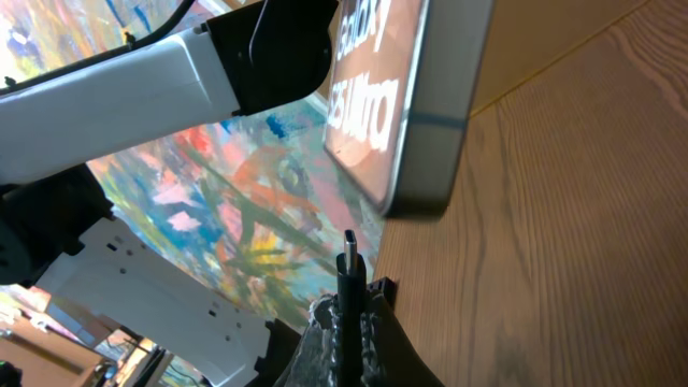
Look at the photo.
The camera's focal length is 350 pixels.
**Question:** What is the distance between the spot at (603, 208) and the spot at (493, 124), measured point to point?
A) 1.212 m B) 0.299 m C) 0.602 m
**Answer:** B) 0.299 m

**Question:** How much distance separates the camera from the spot at (448, 244)?
A) 0.759 m B) 1.748 m C) 1.152 m D) 0.501 m
**Answer:** D) 0.501 m

**Question:** Distance of the spot at (493, 124) from the lens?
A) 1.064 m B) 0.617 m C) 0.358 m
**Answer:** B) 0.617 m

